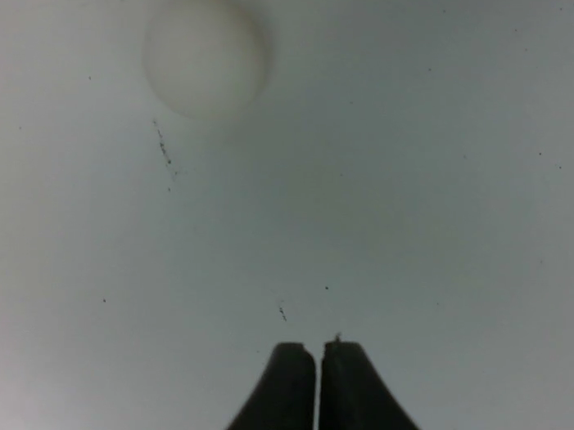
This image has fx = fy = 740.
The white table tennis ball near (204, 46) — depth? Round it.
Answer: 26 cm
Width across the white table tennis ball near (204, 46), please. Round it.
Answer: 4 cm
